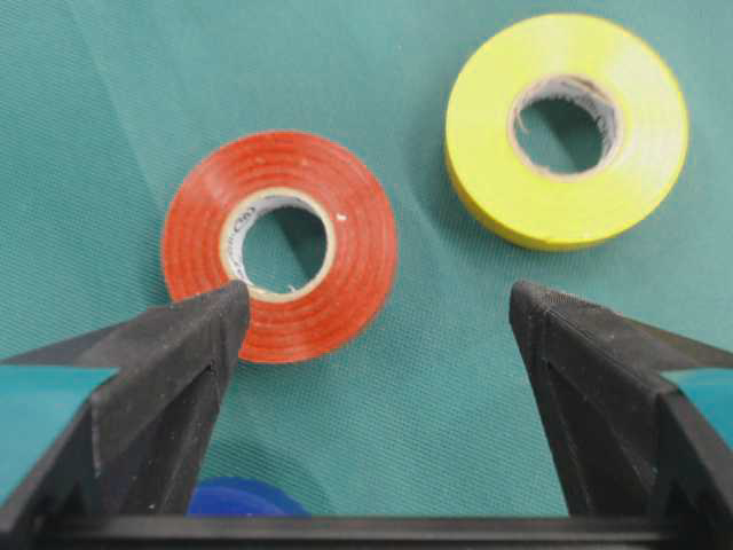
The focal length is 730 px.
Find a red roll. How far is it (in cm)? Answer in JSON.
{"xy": [263, 172], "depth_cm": 23.4}
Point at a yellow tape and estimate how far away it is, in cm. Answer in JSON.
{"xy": [581, 60], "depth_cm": 22.8}
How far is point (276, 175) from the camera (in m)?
0.233
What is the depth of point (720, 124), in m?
0.244
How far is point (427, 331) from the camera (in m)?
0.240
